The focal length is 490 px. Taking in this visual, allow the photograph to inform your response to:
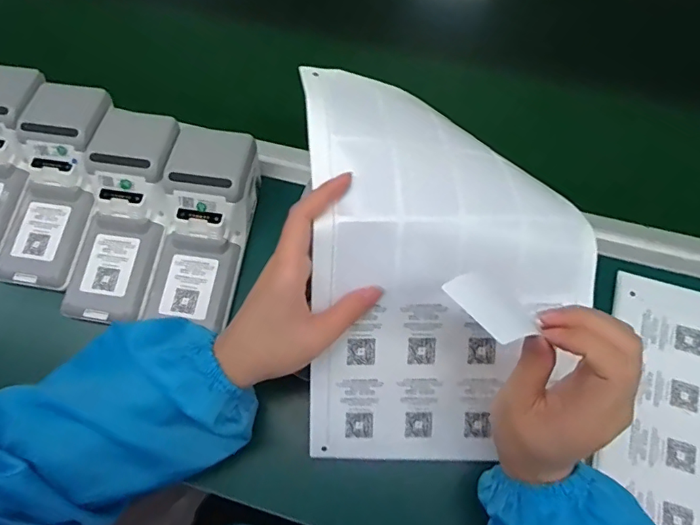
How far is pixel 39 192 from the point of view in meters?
0.48

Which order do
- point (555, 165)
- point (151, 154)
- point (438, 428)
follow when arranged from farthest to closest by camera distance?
point (555, 165) > point (151, 154) > point (438, 428)

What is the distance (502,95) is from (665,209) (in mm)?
336

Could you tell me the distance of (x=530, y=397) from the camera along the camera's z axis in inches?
12.70

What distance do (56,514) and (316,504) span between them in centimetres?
20.3

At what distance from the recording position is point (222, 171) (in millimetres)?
437

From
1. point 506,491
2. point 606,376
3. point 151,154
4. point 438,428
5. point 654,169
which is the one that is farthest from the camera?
point 654,169

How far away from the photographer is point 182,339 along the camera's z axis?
36.3 cm

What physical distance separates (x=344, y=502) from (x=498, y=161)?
0.32 metres

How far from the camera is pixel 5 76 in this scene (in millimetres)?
487

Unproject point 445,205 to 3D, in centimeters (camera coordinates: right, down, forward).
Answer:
(7.0, -4.2, 36.6)

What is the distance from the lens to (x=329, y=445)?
0.40 meters

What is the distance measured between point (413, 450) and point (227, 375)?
170 millimetres

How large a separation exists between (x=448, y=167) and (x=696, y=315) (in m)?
0.28

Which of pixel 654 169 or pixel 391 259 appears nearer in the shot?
pixel 391 259

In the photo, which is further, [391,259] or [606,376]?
[391,259]

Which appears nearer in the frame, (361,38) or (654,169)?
(654,169)

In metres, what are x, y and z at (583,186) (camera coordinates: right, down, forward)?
(0.410, -0.133, 0.887)

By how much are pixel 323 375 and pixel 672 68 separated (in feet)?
2.55

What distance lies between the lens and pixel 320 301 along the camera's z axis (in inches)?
14.64

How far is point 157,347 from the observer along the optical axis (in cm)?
34.8

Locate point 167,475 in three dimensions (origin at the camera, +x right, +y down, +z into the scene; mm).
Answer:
(-141, 164, 367)

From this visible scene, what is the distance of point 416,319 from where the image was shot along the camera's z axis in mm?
392
